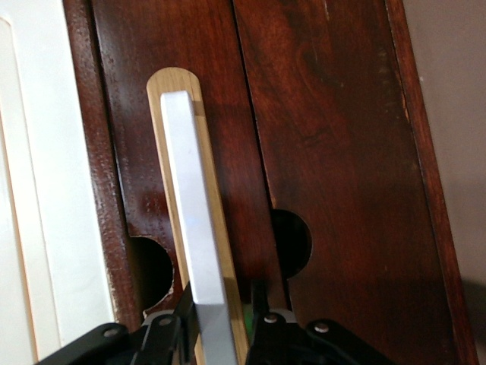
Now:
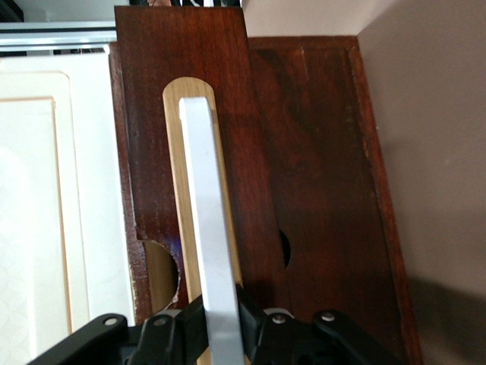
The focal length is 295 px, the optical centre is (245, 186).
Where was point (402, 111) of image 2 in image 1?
[462, 50]
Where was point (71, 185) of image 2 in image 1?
[24, 169]
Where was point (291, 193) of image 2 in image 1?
[311, 168]
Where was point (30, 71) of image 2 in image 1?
out of view
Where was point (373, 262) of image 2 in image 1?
[416, 252]
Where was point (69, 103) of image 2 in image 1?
[12, 60]
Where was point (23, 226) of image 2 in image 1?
out of view
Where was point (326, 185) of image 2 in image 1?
[356, 156]
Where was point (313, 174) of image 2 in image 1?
[338, 143]
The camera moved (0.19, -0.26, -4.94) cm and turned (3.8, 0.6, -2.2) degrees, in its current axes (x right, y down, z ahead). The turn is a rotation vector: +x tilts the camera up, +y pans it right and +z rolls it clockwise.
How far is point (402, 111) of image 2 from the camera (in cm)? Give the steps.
In image 1: (462, 50)
Lens distortion: small
Corrected for the turn = (462, 50) rotated by (-3.8, -0.6, 2.2) degrees = (456, 82)
Shift in x = 456 - 402 = 54 px
Pixels from centre = 456 - 245 = 211 px
Depth = (focal length × move right - pixels from centre × move ahead) / shift = (295 × 0.19 - 211 × (-4.94)) / 54 = (56.05 - (-1042.34)) / 54 = 1098.39 / 54 = 20.3 cm
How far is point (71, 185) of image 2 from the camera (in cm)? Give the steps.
In image 1: (24, 169)
Lens distortion: small
Corrected for the turn = (24, 169) rotated by (-3.8, -0.6, 2.2) degrees = (20, 180)
Shift in x = 20 - 71 = -51 px
Pixels from centre = 20 - 245 = -225 px
Depth = (focal length × move right - pixels from centre × move ahead) / shift = (295 × 0.19 - (-225) × (-4.94)) / (-51) = (56.05 - 1111.5) / (-51) = -1055.45 / (-51) = 20.7 cm
